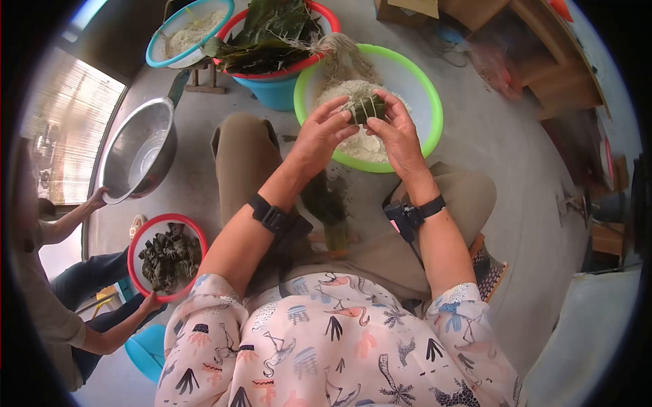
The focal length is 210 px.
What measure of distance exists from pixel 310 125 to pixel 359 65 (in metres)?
0.351

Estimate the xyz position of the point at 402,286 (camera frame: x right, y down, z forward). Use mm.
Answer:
(142, 159, 375)

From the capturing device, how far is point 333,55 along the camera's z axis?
44.2 centimetres

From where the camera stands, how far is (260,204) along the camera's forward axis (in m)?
0.290

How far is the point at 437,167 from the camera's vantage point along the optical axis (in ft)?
1.886

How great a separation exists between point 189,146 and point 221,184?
0.655m

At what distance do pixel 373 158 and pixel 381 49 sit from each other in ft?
1.034

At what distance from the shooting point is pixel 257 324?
211 mm

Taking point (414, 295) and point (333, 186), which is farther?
point (333, 186)

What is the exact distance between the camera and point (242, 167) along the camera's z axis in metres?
0.310

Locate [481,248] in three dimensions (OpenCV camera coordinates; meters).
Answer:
(0.489, 0.134, 0.538)

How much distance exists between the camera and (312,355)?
0.163 metres

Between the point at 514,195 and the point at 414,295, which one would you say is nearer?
the point at 414,295

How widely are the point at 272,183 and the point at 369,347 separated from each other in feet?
0.853

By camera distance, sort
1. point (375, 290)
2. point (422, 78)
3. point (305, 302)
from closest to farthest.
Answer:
point (305, 302)
point (375, 290)
point (422, 78)

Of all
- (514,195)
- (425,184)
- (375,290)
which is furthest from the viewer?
(514,195)

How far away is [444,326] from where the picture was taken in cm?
24.6

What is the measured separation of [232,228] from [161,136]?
796mm

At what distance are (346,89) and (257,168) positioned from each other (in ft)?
1.069

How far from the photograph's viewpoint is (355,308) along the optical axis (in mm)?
236

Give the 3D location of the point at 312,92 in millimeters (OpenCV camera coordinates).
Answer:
(-48, -300, 486)

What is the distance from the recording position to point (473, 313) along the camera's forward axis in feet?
0.698
